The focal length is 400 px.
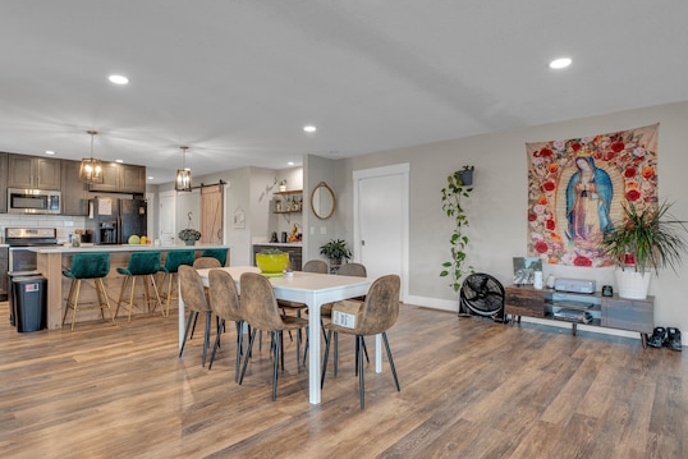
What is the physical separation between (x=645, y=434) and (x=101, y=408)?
10.8 ft

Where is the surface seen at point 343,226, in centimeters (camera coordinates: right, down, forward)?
(-2, -5, 711)

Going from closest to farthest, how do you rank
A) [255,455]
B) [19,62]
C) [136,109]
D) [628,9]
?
[255,455] < [628,9] < [19,62] < [136,109]

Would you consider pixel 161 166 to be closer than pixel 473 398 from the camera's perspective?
No

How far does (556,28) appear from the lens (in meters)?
2.69

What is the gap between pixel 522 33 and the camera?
2.75 meters

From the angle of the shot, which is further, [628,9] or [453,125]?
[453,125]

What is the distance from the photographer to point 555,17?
8.33ft

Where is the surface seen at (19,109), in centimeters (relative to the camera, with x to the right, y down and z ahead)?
(-349, -129, 410)

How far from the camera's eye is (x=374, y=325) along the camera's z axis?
2693mm

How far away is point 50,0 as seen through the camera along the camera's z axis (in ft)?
7.22

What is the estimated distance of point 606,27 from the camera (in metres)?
2.69

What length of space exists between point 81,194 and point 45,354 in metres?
4.53

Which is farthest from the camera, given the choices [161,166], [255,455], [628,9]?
[161,166]

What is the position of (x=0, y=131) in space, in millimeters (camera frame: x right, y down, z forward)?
(-4494, -1287, 4972)

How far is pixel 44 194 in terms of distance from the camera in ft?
22.0

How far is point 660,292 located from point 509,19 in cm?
348

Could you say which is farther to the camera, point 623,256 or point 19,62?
point 623,256

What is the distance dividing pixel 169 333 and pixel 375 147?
13.0 ft

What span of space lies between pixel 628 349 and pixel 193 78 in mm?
4848

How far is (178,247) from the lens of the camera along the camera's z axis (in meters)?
5.46

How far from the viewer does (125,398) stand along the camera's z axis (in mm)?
2650

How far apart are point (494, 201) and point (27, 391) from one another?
5248 millimetres
